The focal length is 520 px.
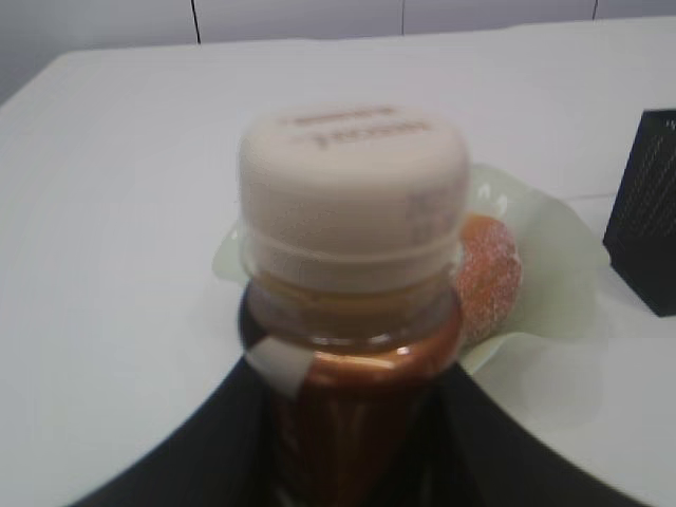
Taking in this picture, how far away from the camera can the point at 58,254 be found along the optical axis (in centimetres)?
39.7

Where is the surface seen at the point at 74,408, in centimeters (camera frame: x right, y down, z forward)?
(-13.9, 9.0, 27.5)

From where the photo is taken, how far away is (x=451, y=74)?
0.747 metres

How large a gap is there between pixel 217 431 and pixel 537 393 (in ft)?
0.770

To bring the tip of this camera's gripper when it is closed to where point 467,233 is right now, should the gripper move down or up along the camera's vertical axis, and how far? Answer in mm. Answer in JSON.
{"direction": "up", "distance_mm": 33}

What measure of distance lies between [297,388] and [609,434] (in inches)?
8.66

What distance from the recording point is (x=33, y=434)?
26.2 cm

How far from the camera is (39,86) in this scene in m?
0.758

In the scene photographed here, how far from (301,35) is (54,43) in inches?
17.79

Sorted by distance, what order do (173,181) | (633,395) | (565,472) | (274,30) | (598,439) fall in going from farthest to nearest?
(274,30) → (173,181) → (633,395) → (598,439) → (565,472)

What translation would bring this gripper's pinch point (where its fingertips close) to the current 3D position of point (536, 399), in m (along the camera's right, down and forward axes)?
(0.099, 0.052, 0.149)

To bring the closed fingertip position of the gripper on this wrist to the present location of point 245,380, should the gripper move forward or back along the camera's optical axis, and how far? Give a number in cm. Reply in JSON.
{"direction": "back", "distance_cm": 2.5}

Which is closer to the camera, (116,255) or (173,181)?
(116,255)

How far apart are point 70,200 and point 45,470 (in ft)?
0.940

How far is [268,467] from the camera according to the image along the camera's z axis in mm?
87

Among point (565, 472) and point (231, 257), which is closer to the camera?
point (565, 472)

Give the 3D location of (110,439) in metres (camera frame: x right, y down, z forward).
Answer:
(-0.112, 0.100, 0.258)

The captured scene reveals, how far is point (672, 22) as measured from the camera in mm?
958

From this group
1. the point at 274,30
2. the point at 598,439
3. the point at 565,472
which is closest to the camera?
the point at 565,472

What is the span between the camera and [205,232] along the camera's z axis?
418 mm

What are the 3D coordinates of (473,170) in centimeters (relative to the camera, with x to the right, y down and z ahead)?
(9.7, -4.8, 37.5)

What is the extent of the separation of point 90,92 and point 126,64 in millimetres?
135

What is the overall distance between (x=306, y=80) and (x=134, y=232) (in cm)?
40.9

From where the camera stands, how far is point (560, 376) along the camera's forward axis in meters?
0.282

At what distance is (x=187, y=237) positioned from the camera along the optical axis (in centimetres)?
41.2

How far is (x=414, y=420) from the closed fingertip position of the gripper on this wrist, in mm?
26

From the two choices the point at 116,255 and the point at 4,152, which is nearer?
the point at 116,255
